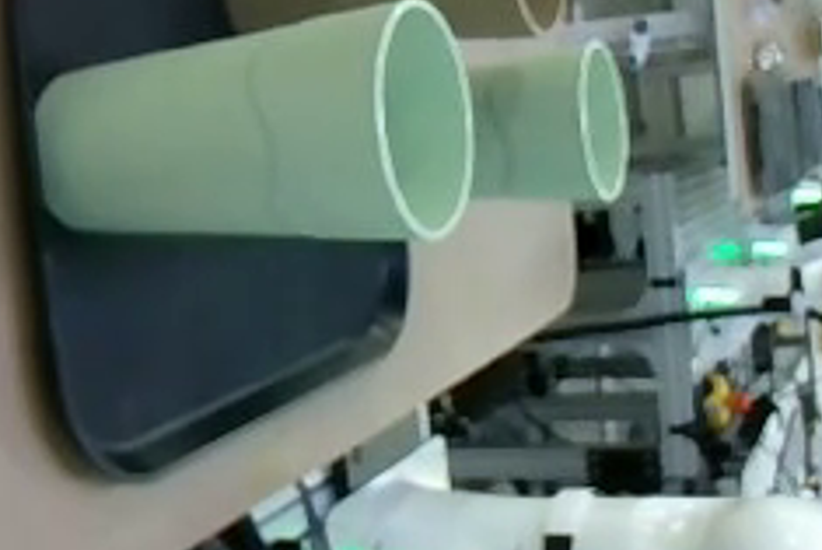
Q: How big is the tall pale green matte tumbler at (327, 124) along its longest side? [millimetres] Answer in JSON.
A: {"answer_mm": 171}
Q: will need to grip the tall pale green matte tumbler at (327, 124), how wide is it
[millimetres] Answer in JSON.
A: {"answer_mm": 71}
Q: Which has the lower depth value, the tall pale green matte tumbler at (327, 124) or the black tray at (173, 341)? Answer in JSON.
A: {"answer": "tall pale green matte tumbler"}
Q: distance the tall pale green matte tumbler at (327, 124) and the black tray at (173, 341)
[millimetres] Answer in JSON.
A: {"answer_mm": 189}
